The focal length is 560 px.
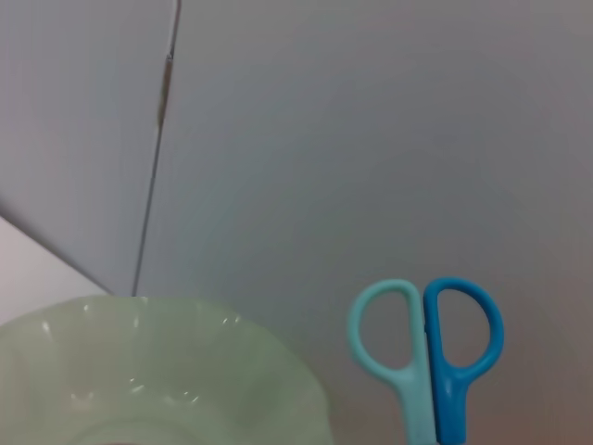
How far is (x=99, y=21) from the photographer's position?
16.17 inches

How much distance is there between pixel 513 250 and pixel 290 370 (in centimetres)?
15.8

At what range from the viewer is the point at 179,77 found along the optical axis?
0.38 m

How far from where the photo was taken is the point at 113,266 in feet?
1.54

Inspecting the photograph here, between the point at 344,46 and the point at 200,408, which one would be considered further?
the point at 200,408

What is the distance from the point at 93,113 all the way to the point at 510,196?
0.32 meters

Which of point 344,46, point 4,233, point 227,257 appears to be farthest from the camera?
point 4,233

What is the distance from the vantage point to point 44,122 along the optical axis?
478mm

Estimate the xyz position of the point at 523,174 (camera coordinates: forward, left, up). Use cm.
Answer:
(27.0, -10.6, 2.3)

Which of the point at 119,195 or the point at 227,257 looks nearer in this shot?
the point at 227,257

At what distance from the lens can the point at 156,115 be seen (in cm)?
40.1

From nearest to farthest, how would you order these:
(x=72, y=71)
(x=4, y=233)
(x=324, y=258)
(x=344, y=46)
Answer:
(x=344, y=46) → (x=324, y=258) → (x=72, y=71) → (x=4, y=233)

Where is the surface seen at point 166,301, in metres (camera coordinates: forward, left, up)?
(0.393, 0.095, -0.054)

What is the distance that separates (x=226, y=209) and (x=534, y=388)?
0.22 m

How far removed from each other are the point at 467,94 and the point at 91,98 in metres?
0.29

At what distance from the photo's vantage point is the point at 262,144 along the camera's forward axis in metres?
0.35

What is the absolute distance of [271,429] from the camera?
1.128 feet

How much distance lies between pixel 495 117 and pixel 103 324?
0.27 meters

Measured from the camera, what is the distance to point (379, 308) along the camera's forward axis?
13.11 inches

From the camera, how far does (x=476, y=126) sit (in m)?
0.28

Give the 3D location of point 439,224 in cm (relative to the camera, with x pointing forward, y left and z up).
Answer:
(30.0, -7.3, -0.1)

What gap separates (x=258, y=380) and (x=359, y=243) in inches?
4.52
